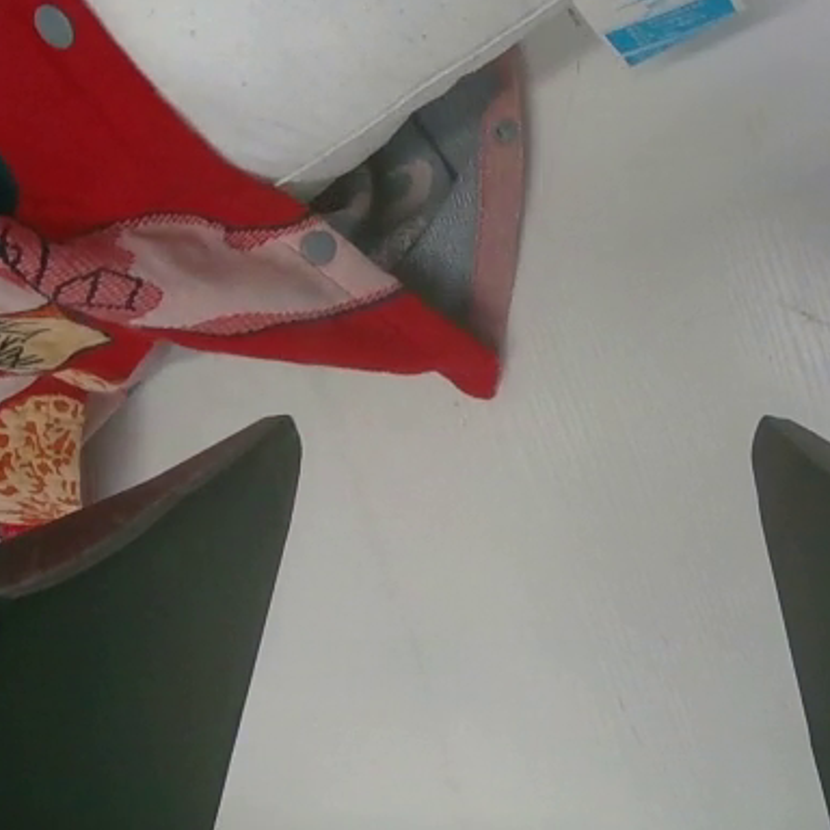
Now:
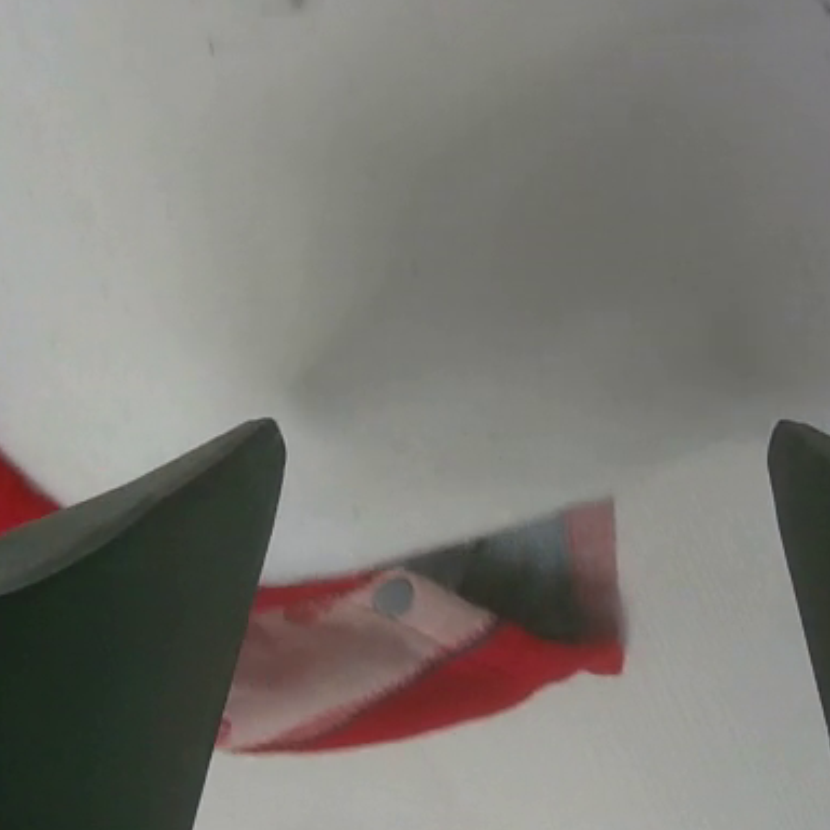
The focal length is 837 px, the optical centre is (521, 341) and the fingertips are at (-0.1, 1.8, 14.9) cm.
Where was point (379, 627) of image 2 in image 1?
[301, 267]
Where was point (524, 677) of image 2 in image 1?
[421, 342]
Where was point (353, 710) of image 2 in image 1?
[268, 321]
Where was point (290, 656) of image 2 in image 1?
[219, 261]
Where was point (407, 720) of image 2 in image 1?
[316, 350]
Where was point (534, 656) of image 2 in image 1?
[433, 328]
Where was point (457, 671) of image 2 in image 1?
[362, 320]
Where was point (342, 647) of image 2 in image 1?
[266, 269]
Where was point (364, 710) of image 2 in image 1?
[277, 325]
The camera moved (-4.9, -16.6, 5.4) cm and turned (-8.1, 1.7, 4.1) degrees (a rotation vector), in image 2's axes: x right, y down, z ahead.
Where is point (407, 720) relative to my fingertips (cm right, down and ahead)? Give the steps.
Same point in image 1: (316, 350)
Lens distortion: small
Corrected for the turn = (316, 350) rotated by (8.1, -1.7, -4.1) degrees = (285, 247)
Parallax in y = 247 - 720 = -473 px
Pixels from centre = 247 - 341 = -94 px
Depth = (focal length * move down - pixels from centre * move ahead) / parallax = (837 * (-16.6) - (-94) * 5.4) / (-473) = (-13894.2 - (-507.6)) / (-473) = -13386.6 / (-473) = 28.3 cm
Right of the camera = (x - centre x) * depth / focal length = (407 - 521) * 28.3 / 837 = -3.9 cm
Down from the camera = (y - centre y) * depth / focal length = (720 - 341) * 28.3 / 837 = 12.8 cm
From the fingertips = (right, down, depth) - fingertips = (-3.9, 12.8, 28.3) - (-0.1, 1.8, 14.9) = (-3.8, 11.0, 13.4) cm
Between the fingers? no
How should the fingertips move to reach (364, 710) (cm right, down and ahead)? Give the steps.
Same point in image 1: (277, 325)
Lens distortion: small
Corrected for the turn = (277, 325) rotated by (8.1, -1.7, -4.1) degrees = (242, 224)
Parallax in y = 224 - 710 = -486 px
Pixels from centre = 224 - 341 = -117 px
Depth = (focal length * move down - pixels from centre * move ahead) / parallax = (837 * (-16.6) - (-117) * 5.4) / (-486) = (-13894.2 - (-631.8)) / (-486) = -13262.4 / (-486) = 27.3 cm
Right of the camera = (x - centre x) * depth / focal length = (364 - 521) * 27.3 / 837 = -5.1 cm
Down from the camera = (y - centre y) * depth / focal length = (710 - 341) * 27.3 / 837 = 12.0 cm
From the fingertips = (right, down, depth) - fingertips = (-5.1, 12.0, 27.3) - (-0.1, 1.8, 14.9) = (-5.0, 10.2, 12.4) cm
Between the fingers? no
